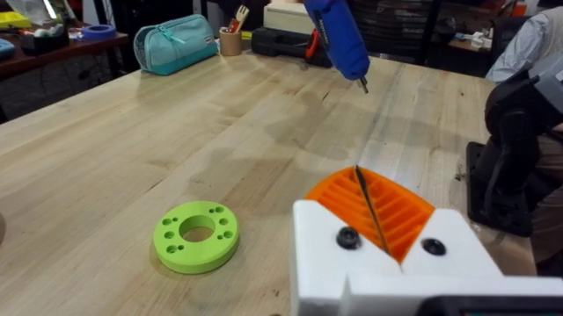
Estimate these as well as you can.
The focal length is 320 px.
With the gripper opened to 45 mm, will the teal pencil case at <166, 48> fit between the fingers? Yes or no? no
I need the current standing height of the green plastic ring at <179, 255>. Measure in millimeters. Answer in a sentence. I'd say 20 mm.
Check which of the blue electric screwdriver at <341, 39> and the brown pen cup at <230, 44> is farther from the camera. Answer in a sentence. The brown pen cup sits farther back.
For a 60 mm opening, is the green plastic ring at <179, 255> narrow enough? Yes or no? no
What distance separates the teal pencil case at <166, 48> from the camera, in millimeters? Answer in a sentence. I'd estimate 689 mm.
